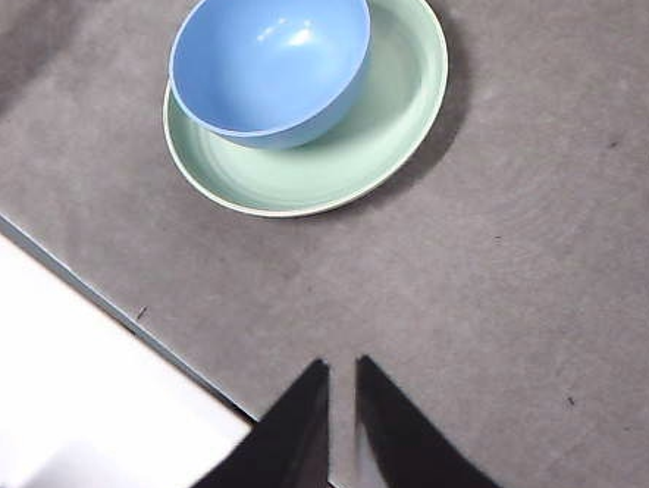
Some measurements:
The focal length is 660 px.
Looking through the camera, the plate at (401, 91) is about 44.1 centimetres away.
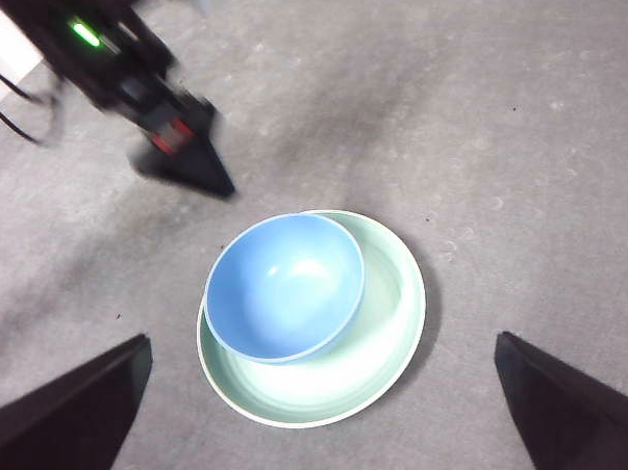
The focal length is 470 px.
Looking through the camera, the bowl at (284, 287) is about 44.1 centimetres away.
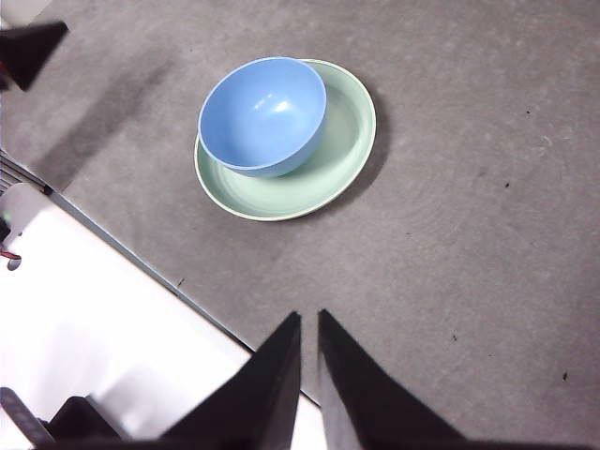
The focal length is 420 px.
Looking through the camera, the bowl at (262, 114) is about 47.3 centimetres away.
